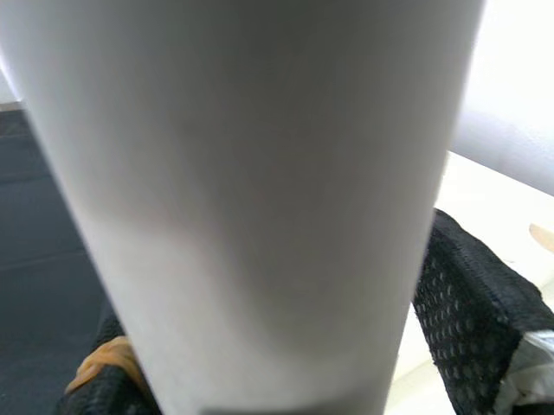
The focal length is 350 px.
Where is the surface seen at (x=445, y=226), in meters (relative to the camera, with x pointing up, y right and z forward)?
(-0.006, 0.035, 0.073)

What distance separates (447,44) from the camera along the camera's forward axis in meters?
0.05

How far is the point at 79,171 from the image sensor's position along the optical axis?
0.06 metres

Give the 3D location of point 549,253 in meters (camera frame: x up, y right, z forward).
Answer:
(-0.048, 0.242, 0.309)

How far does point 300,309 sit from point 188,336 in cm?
2.2

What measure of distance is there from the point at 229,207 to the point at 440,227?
0.05 m

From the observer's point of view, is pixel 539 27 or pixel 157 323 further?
pixel 539 27

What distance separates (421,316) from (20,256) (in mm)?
405

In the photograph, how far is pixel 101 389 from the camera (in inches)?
2.45

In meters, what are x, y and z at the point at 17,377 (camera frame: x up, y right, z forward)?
(-0.128, -0.188, 0.248)

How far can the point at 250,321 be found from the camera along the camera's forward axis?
62 mm

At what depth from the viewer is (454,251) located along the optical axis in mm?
67

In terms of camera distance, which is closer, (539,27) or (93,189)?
(93,189)

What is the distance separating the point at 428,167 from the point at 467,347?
33mm

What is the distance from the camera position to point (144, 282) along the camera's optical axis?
62 millimetres

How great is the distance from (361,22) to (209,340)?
0.191ft

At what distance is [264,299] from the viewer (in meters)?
0.06

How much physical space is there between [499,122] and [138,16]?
513 millimetres

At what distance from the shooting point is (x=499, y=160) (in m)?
0.46

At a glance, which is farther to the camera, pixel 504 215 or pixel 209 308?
pixel 504 215

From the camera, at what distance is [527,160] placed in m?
0.43
